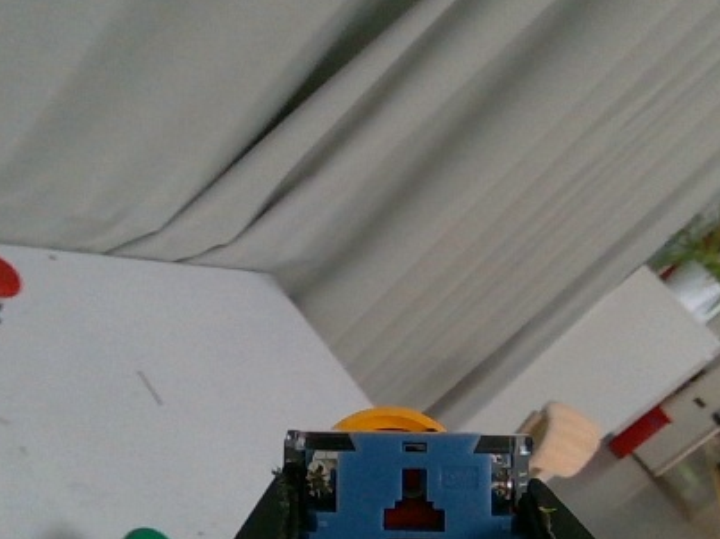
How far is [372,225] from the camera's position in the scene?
3.245 ft

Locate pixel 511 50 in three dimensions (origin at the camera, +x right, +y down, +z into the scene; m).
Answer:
(0.181, -0.261, 0.882)

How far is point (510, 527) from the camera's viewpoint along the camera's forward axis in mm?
93

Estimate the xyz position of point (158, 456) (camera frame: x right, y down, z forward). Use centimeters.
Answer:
(-16.3, 15.0, 55.8)

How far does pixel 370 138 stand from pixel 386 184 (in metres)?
0.151

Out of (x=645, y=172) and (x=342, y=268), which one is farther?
(x=645, y=172)

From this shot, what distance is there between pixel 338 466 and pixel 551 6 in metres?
0.845

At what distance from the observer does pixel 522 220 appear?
121.7 cm

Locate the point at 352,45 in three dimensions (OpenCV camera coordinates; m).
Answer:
(-0.007, -0.211, 0.693)

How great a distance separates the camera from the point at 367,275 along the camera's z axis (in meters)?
1.015

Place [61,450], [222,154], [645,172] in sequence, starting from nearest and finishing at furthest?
[61,450] < [222,154] < [645,172]

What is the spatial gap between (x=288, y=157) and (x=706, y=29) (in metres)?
0.671

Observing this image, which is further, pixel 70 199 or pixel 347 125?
pixel 347 125

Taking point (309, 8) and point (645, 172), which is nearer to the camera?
point (309, 8)

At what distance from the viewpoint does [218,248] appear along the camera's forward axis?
2.759 ft

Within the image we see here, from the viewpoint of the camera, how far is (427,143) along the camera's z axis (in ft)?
3.017

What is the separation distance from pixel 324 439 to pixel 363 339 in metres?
1.104

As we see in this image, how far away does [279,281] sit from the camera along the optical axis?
1024 millimetres

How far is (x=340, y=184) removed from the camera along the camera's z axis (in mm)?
853

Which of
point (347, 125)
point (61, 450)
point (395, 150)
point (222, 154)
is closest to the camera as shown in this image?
point (61, 450)

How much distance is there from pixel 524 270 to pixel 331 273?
23.07 inches

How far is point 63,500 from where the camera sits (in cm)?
45.2

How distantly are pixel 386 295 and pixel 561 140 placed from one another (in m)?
0.340
